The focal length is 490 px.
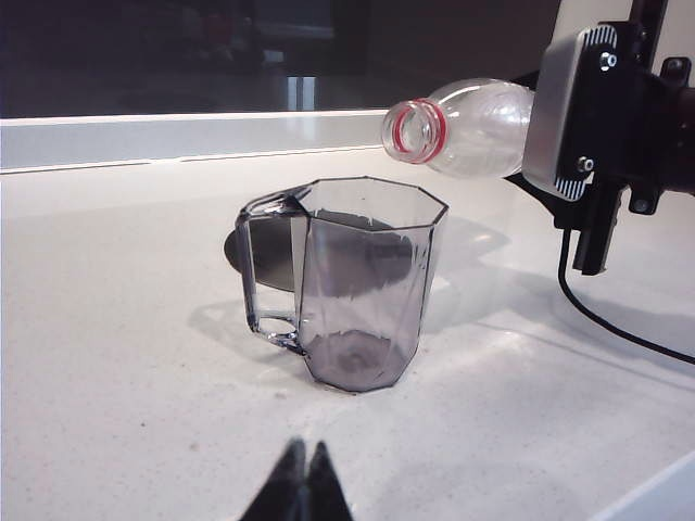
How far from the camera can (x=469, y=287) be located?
1.303ft

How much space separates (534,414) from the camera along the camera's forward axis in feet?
0.89

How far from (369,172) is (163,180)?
0.26 meters

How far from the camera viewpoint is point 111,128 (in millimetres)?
594

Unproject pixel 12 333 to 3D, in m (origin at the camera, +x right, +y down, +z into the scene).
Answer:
(-0.207, 0.043, 0.298)

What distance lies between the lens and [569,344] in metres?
0.33

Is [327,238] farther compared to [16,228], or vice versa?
[16,228]

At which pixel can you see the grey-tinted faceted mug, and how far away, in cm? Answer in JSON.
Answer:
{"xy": [358, 281], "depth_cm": 24.2}

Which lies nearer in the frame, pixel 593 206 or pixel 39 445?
pixel 39 445

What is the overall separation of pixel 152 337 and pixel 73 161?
391mm

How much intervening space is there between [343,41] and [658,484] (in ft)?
2.18

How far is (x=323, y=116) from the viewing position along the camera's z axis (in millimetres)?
733

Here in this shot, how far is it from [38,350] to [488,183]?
54.5 centimetres

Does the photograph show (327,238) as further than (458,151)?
No

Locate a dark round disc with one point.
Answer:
[260, 255]

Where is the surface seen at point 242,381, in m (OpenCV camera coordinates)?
(-0.064, 0.067, 0.275)

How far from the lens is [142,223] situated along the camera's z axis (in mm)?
457

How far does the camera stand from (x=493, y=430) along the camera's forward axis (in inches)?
10.14

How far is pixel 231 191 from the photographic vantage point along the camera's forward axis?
55.3 centimetres
